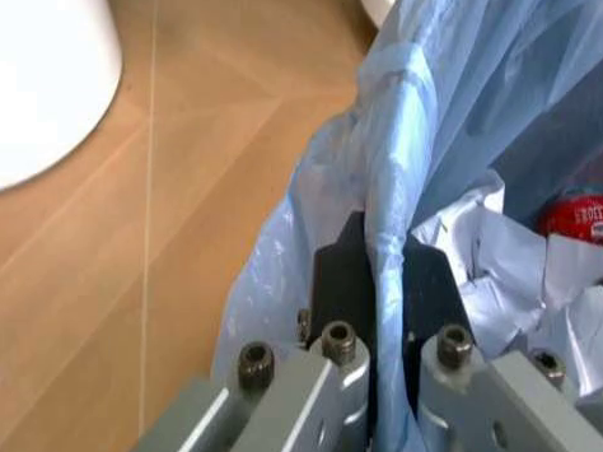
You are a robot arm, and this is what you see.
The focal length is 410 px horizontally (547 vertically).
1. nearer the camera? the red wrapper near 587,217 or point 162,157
The red wrapper near 587,217.
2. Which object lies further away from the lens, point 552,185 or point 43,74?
Point 43,74.
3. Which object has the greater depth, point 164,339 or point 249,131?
Point 249,131.
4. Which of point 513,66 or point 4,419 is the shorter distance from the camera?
Point 513,66.
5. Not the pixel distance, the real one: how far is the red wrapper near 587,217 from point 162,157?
~0.542 m.
